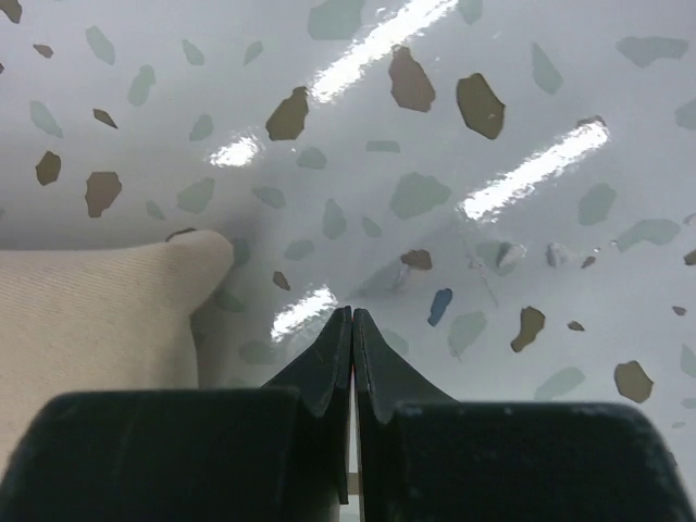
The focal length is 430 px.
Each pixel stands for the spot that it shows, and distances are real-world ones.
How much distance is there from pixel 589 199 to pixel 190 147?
0.13 metres

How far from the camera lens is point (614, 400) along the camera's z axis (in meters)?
0.17

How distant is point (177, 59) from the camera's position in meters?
0.14

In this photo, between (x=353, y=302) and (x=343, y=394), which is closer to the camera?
(x=343, y=394)

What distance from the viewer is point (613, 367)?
0.16 metres

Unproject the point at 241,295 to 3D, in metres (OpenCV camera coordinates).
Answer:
(-0.044, 0.011, 0.165)

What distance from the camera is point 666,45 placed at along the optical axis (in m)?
0.12

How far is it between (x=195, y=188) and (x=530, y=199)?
115mm

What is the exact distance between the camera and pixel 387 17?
0.12 metres

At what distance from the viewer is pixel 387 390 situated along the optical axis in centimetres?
7.8

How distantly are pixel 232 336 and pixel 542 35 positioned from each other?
15.0 centimetres

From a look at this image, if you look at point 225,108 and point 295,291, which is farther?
point 295,291

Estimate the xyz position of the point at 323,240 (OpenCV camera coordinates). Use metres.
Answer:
(-0.012, -0.010, 0.153)

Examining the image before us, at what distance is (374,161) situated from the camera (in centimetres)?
14.1

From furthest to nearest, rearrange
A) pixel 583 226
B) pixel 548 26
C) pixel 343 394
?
pixel 583 226 > pixel 548 26 > pixel 343 394

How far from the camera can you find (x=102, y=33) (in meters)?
0.13

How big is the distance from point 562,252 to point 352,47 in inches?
3.78

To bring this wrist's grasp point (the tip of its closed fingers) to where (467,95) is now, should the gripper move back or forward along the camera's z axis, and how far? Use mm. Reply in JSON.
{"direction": "back", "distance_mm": 19}

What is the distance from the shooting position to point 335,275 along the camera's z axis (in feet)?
0.52

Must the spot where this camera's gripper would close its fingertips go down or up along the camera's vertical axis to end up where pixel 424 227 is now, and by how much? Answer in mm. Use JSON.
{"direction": "up", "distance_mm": 32}

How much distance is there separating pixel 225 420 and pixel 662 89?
0.15m

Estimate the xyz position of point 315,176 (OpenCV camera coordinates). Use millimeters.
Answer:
(-14, -31, 145)

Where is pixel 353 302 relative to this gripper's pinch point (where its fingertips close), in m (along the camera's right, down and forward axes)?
(0.000, -0.005, 0.012)

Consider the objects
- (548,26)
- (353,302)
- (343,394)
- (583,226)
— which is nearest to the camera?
(343,394)

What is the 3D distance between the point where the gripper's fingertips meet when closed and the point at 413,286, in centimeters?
2.6

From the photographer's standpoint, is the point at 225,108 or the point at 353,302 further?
the point at 353,302

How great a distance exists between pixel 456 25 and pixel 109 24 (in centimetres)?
10.8
